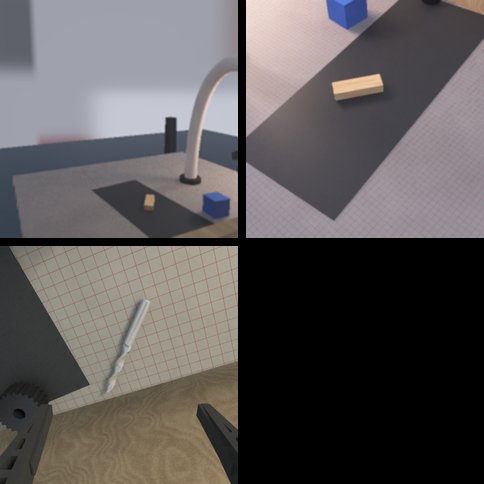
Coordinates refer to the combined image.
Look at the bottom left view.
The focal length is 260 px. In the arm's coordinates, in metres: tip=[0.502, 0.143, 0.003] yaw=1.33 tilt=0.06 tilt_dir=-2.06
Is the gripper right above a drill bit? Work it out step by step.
Drill bit: at (129, 341)
Where the gripper would land: (123, 357)
Gap right in the image ≈ 0.004 m
Gap up in the image ≈ 0.014 m
Image right, in the arm's axes = (cos(yaw), sin(yaw)) = (cos(1.33), sin(1.33)) = (0.238, 0.971)
Image up, in the arm's axes = (-sin(yaw), cos(yaw)) = (-0.971, 0.238)
Move = gap right × image right + gap up × image up = 0.004 × (0.238, 0.971) + 0.014 × (-0.971, 0.238) = (-0.013, 0.007) m
New position = tip + move = (0.502, 0.143) + (-0.013, 0.007) = (0.489, 0.150) m
Length of the move = √((-0.013)² + 0.007²) = 0.015 m
Lined up (within 0.02 m)? 0.015 < 0.02, so yes
